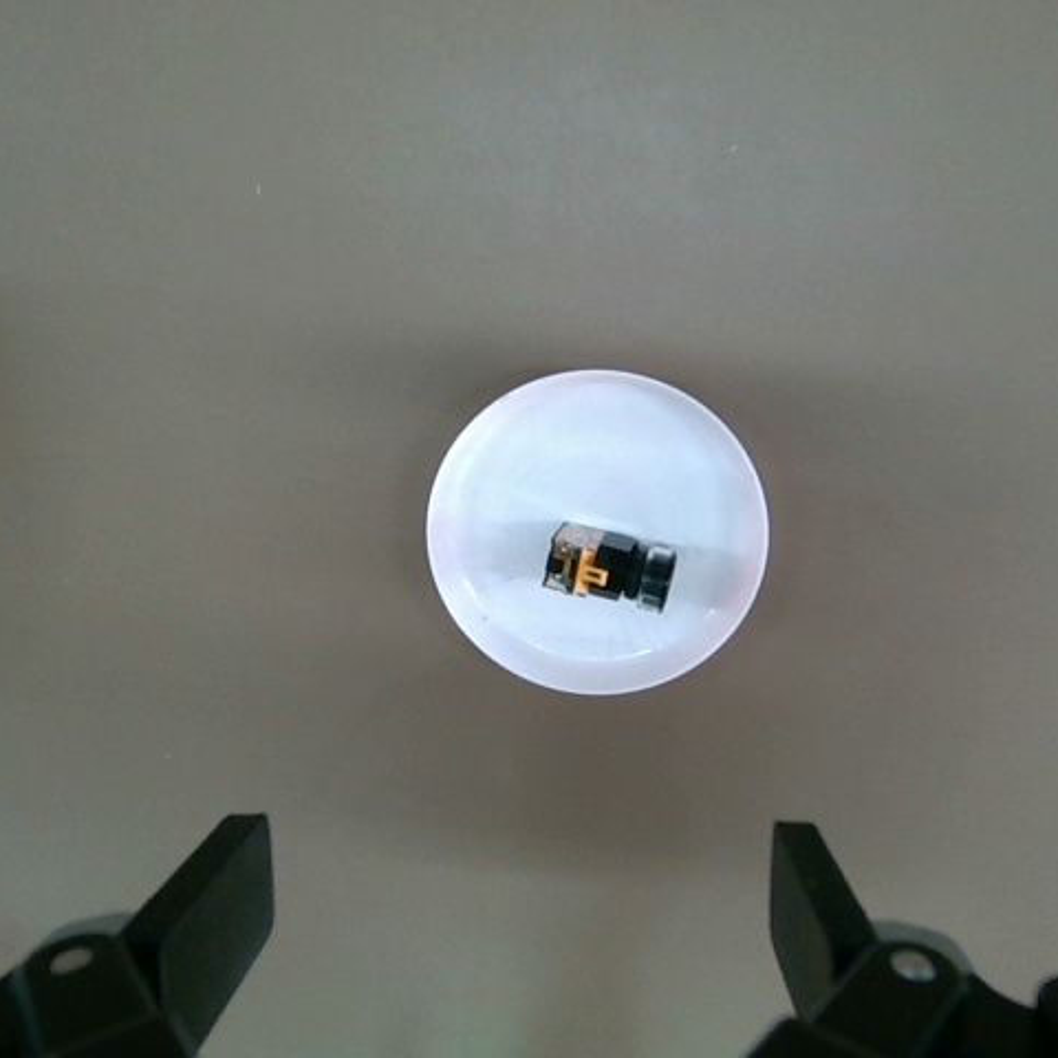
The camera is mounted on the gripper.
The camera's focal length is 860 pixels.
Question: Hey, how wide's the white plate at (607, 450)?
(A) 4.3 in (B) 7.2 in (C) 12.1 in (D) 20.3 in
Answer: (B)

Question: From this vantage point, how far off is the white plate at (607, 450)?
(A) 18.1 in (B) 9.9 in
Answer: (A)

